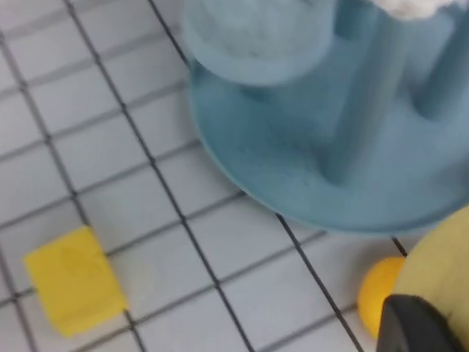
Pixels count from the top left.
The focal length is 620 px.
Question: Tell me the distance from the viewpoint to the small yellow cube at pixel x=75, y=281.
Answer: The depth is 28.8 centimetres.

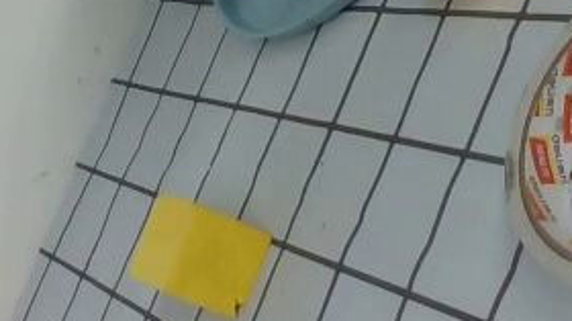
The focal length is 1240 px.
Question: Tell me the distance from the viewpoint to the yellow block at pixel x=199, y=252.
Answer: The depth is 46.0 centimetres.

